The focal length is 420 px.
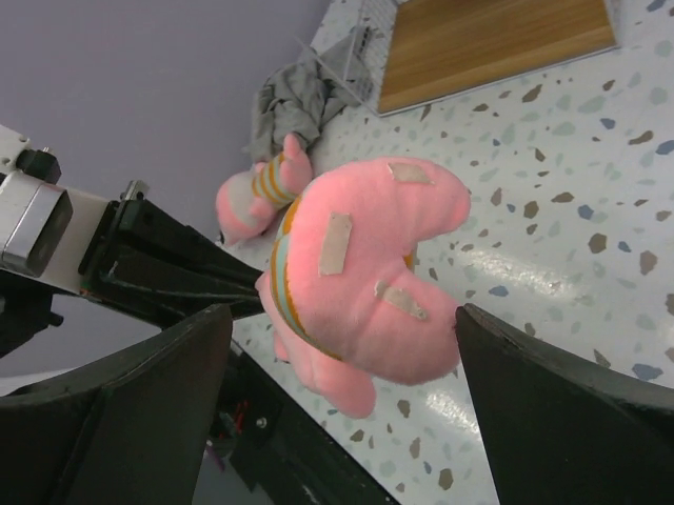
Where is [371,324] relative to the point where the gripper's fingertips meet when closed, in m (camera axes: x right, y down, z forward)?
(0.011, 0.006, 0.001)

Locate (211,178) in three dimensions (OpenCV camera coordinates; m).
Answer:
(-0.250, -0.150, 0.770)

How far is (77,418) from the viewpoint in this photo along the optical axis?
64mm

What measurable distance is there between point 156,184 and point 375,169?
646 mm

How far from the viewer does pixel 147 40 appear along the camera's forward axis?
631 mm

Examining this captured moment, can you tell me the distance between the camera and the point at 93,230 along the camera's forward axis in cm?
24.5

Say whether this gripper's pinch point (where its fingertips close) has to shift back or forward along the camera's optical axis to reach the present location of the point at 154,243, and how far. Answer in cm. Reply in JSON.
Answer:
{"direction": "forward", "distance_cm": 9.9}

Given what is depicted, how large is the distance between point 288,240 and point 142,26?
643mm

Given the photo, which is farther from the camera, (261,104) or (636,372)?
(261,104)

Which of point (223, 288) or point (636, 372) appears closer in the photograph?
point (223, 288)

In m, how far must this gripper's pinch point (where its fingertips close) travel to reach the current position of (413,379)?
0.04

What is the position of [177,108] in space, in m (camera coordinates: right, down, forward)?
(-0.282, -0.252, 0.691)

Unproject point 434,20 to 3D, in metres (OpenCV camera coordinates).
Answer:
(0.123, -0.330, 0.567)

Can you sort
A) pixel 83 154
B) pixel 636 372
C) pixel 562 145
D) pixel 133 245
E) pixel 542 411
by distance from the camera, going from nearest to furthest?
pixel 542 411, pixel 133 245, pixel 636 372, pixel 562 145, pixel 83 154

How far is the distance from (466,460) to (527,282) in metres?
0.18

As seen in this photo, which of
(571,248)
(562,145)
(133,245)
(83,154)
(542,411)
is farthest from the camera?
(83,154)

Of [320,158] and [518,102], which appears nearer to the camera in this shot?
[518,102]

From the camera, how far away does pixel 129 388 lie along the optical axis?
0.259 ft

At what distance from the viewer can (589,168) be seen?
0.39 metres

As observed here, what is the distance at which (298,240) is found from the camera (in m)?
0.16

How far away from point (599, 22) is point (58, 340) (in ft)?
2.90

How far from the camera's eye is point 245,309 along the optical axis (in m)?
0.29

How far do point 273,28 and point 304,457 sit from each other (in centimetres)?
71.3

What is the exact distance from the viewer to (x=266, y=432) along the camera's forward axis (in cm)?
54.1

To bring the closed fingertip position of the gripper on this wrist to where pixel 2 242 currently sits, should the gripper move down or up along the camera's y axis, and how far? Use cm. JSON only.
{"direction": "up", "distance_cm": 2.5}

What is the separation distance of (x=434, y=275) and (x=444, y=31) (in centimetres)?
33.6

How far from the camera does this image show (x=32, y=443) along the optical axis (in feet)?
0.18
